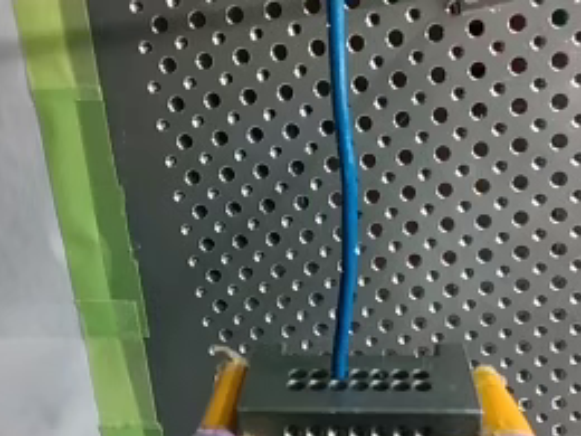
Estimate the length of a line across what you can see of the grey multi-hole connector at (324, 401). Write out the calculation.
Physical size ≈ 4.0 cm
Edge pixels: (239, 403), (476, 400)
Size in the image = √((476 - 239)² + (403 - 400)²) = 237 px
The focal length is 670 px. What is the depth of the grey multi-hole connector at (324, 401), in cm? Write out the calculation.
Depth = focal length × physical size / size in the image = 670 × 4.0 / 237 = 11.3 cm
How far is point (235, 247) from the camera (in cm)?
39.5
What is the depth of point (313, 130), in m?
0.363
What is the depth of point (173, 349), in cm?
42.7
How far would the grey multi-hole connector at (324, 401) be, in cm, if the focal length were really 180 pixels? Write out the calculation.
Depth = focal length × physical size / size in the image = 180 × 4.0 / 237 = 3.0 cm
